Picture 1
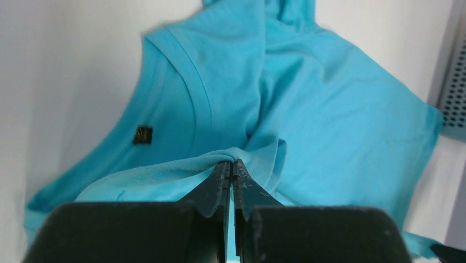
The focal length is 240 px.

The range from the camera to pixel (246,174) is 113 millimeters.
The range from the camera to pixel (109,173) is 207 millimeters.
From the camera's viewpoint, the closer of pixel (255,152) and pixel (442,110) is pixel (255,152).
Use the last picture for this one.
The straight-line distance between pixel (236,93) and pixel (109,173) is 140 millimeters.
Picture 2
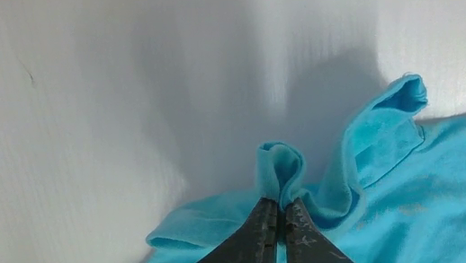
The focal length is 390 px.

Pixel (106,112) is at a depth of 225 millimeters.
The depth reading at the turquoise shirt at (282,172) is 149 millimeters.
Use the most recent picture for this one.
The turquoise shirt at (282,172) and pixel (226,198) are 84 millimeters apart.
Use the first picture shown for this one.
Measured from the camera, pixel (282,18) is 256 millimeters away.
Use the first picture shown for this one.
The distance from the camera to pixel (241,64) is 234 millimeters.
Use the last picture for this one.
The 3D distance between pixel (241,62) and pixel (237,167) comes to 60 millimeters.
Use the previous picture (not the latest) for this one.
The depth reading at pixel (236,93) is 241 millimeters.
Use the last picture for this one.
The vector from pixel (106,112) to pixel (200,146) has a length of 54 millimeters.
